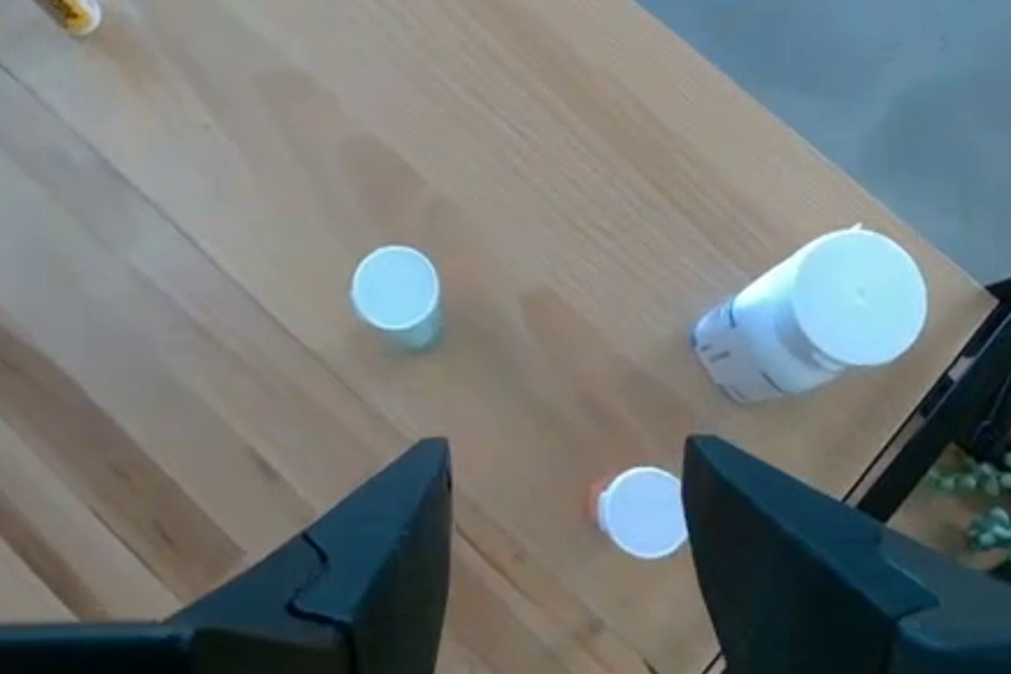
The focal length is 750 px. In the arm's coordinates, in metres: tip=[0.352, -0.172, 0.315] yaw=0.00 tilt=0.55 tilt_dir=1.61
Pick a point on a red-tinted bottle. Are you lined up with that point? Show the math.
Red-tinted bottle: pixel (642, 512)
Going straight down, the gripper lands at: (548, 479)
Offset right in the picture: about 0.026 m
Offset up in the picture: about -0.010 m
Picture right, in the arm's axes = (cos(yaw), sin(yaw)) = (cos(0.00), sin(0.00)) = (1.000, 0.000)
Picture up, in the arm's axes = (-sin(yaw), cos(yaw)) = (0.000, 1.000)
Move = offset right * picture right + offset up * picture up = 0.026 * (1.000, 0.000) + (-0.010) * (0.000, 1.000) = (0.026, -0.010) m
Target = tip + move = (0.352, -0.172) + (0.026, -0.010) = (0.378, -0.182) m
Distance to move = sqrt(0.026^2 + (-0.010)^2) = 0.028 m
Lined up (within 0.02 m)? 0.028 >= 0.02, so no
